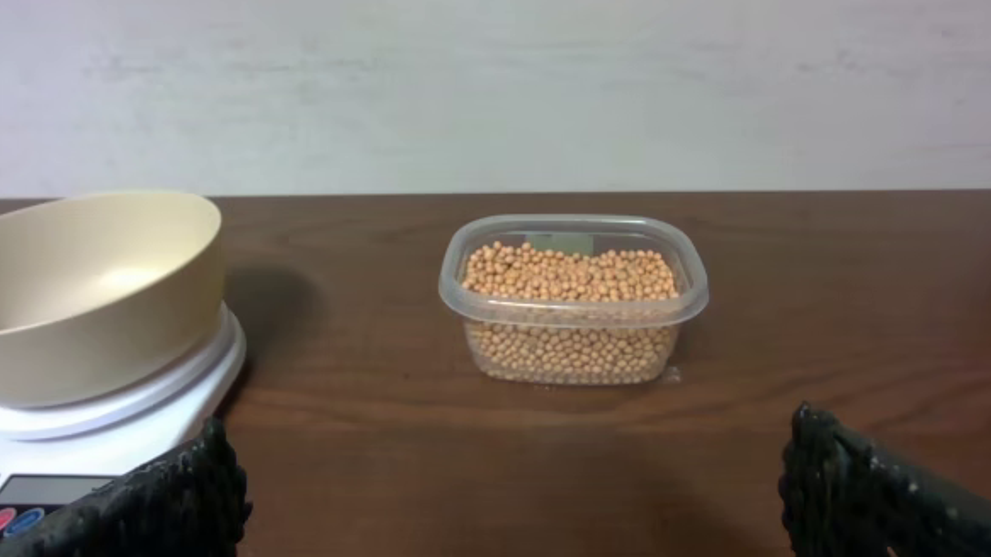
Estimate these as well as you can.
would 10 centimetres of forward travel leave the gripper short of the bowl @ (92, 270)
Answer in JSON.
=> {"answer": true}
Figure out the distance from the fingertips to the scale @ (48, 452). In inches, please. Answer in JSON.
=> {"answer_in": 12}
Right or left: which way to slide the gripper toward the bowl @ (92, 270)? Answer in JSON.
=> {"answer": "left"}
